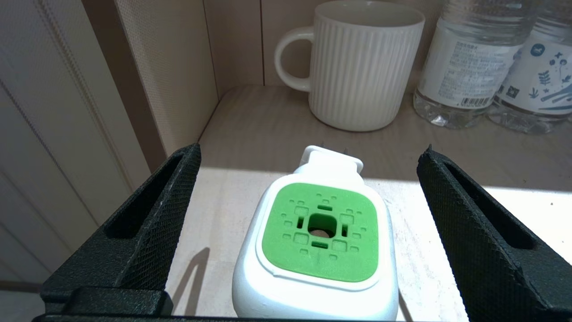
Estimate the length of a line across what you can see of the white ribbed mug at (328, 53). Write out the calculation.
True size ~ 12.0 cm
Edges: (280, 39), (408, 77)
Size in the image = sqrt((408 - 280)**2 + (77 - 39)**2) = 134 px
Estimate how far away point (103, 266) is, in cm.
6.7
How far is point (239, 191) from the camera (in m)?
0.217
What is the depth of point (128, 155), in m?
0.511
